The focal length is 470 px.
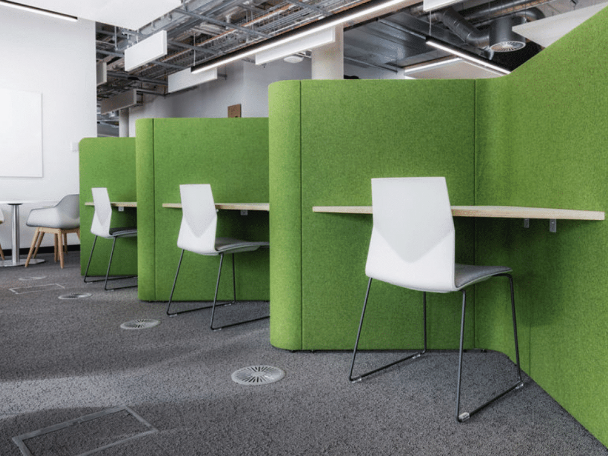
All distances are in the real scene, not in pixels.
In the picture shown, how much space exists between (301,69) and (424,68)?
2563 millimetres

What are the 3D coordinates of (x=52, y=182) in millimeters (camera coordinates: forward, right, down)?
(6652, -3610, -651)

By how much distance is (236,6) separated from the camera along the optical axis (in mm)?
6659

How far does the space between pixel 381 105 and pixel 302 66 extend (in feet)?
26.3

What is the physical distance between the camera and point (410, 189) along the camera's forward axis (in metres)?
1.82

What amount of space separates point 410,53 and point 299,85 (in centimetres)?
718

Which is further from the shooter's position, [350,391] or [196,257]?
[196,257]

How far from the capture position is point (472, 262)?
2468 millimetres

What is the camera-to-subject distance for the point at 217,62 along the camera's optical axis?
7422 millimetres

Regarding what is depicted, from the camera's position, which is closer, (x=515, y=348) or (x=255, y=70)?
(x=515, y=348)

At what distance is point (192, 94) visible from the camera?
11.2 metres

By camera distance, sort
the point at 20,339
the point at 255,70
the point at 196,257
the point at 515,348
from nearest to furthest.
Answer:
the point at 515,348, the point at 20,339, the point at 196,257, the point at 255,70

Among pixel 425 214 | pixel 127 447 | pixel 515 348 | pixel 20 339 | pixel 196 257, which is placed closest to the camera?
pixel 127 447

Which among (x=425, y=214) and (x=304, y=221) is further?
(x=304, y=221)

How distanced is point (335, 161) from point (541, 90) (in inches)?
38.7

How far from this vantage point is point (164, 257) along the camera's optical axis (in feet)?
11.8

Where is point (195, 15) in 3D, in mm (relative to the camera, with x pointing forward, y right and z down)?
(6541, -1524, -2980)

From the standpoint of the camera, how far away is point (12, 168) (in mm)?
6315

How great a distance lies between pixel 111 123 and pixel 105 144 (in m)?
12.3

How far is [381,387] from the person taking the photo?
1988mm

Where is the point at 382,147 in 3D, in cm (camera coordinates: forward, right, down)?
(242, 41, -42)

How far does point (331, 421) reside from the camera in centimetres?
168

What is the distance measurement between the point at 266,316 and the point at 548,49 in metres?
2.20
